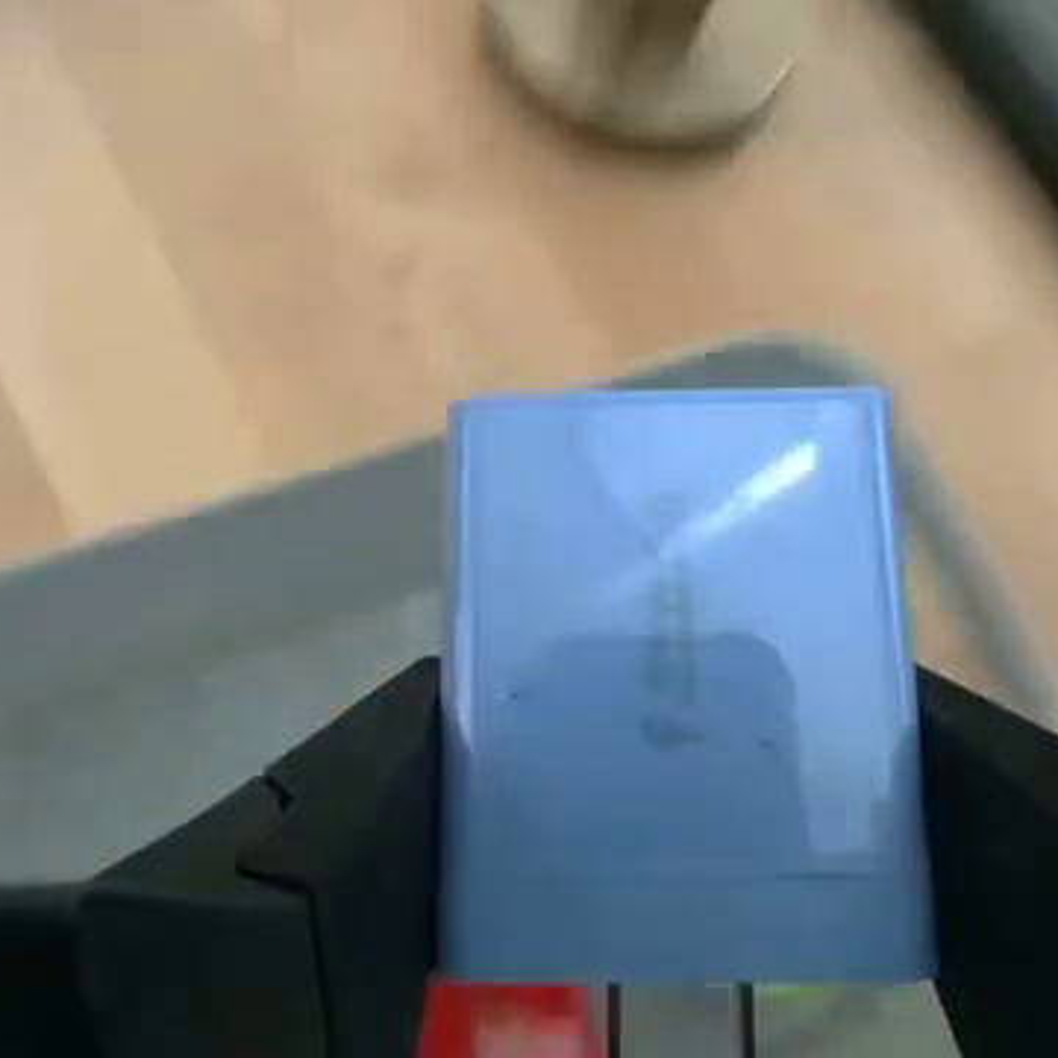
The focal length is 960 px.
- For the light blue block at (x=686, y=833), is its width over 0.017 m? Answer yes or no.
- Yes.
